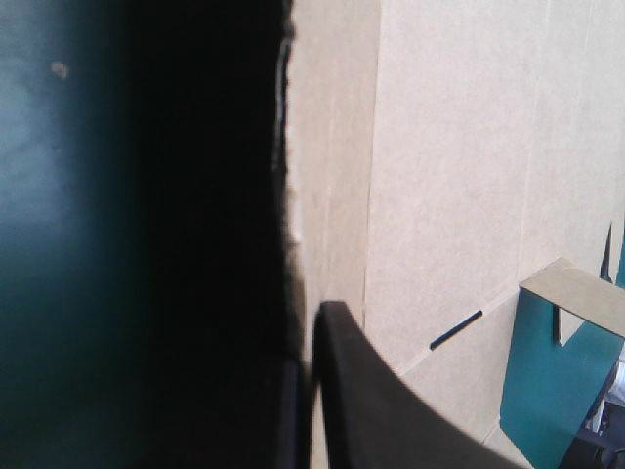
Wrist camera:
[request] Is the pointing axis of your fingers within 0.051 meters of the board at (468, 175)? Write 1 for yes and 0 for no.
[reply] 0
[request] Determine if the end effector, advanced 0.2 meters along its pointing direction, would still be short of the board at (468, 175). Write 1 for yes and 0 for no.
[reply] 0
